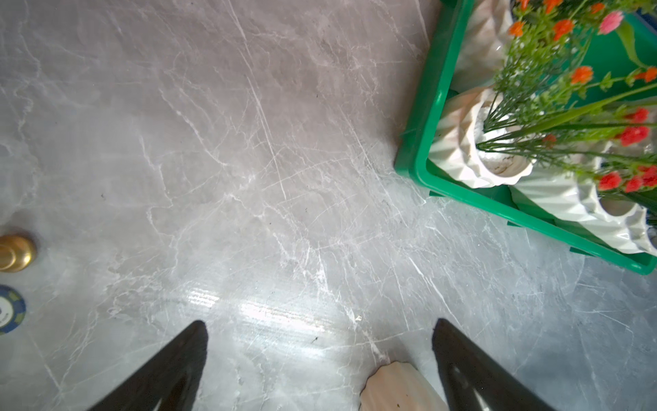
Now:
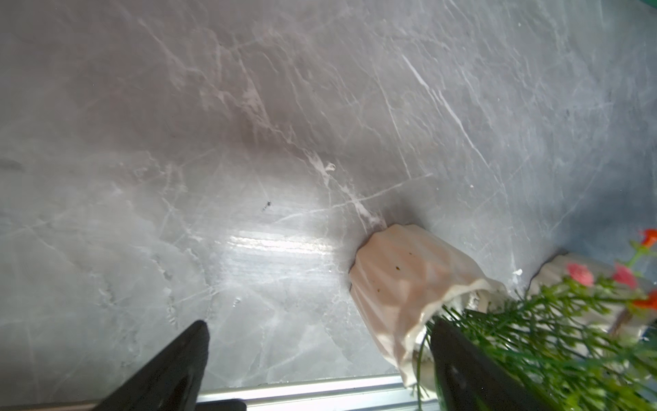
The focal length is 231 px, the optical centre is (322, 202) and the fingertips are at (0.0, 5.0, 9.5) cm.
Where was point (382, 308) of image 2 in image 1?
out of view
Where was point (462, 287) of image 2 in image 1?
out of view
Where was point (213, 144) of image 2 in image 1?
[292, 299]
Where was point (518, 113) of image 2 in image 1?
[480, 294]
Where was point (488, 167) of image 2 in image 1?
[461, 327]
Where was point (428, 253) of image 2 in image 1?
[418, 397]
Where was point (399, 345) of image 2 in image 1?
out of view
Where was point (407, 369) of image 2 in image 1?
out of view
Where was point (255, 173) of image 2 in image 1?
[312, 318]
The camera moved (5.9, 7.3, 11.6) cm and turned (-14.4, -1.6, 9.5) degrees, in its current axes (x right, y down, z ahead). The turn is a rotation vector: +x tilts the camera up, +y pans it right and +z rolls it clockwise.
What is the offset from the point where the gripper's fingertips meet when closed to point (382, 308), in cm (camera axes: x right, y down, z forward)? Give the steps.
Match in image 1: out of view, so can't triangulate
Estimated depth ≈ 14.8 cm
Right of the camera ≈ 3.9 cm
Down from the camera ≈ 6.4 cm
From the fingertips = (right, down, depth) - fingertips = (3.9, 6.4, 14.8) - (0.0, 5.0, 9.5) = (3.9, 1.4, 5.3) cm
If I closed now, would that point be between the fingertips? no
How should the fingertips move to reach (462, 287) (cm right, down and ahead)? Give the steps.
Match in image 1: out of view, so can't triangulate
Estimated depth ≈ 12.9 cm
Right of the camera ≈ 7.9 cm
Down from the camera ≈ 4.5 cm
From the fingertips = (right, down, depth) - fingertips = (7.9, 4.5, 12.9) - (0.0, 5.0, 9.5) = (7.9, -0.5, 3.4) cm
If I closed now, would that point be between the fingertips? no
